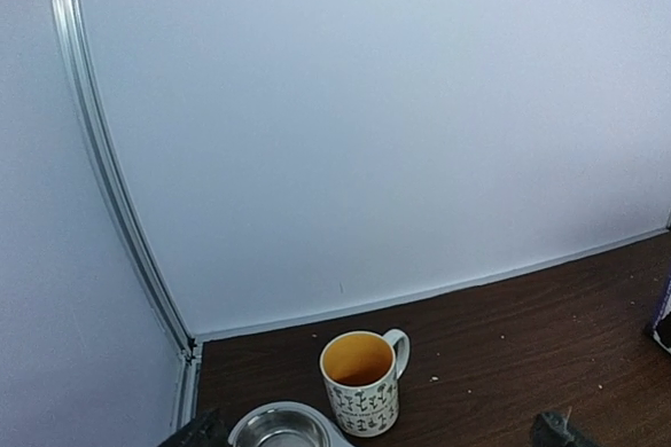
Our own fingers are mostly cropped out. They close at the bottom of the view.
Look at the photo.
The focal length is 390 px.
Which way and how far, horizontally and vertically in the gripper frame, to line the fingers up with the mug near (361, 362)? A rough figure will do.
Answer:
Left: 2 centimeters, down: 25 centimeters
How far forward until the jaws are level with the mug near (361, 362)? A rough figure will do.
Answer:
~30 centimeters
